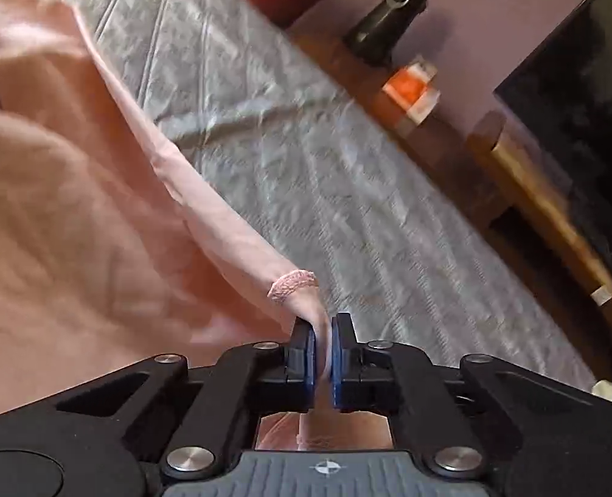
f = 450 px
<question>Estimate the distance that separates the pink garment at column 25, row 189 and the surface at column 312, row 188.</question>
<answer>about 22.5 cm</answer>
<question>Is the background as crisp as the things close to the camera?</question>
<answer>No, the background looks softer and a bit blurry.</answer>
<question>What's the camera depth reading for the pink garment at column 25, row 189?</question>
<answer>about 16.0 cm</answer>
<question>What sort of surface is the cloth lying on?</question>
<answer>A grey quilted cover, like a bedspread</answer>
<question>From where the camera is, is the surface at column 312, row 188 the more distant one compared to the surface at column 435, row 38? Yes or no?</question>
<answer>no</answer>
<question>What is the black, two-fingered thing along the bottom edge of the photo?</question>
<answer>It is a gripper, with its two fingers closed on some fabric.</answer>
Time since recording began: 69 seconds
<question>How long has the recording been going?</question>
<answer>It has been going for 69 seconds.</answer>
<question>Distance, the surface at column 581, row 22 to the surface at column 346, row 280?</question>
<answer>about 86.5 cm</answer>
